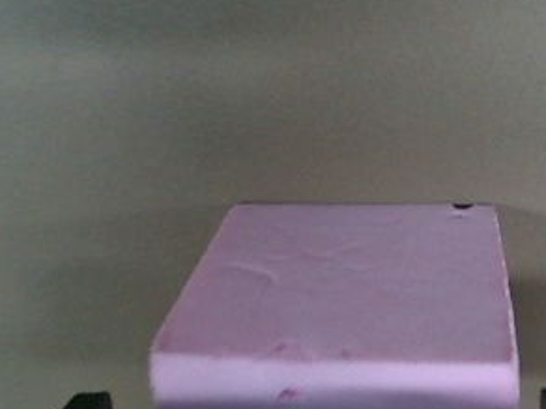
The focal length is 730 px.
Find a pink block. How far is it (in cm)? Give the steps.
Position in the image: (337, 350)
Opposite edges: (156, 394), (517, 394)
Size in pixels = 517 - 156 = 361 px
Real size ≈ 6.1 cm
Depth = focal length × real size / size in pixels = 730 × 6.1 / 361 = 12.3 cm
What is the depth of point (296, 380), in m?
0.120
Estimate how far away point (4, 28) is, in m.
0.164
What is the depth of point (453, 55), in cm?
15.7
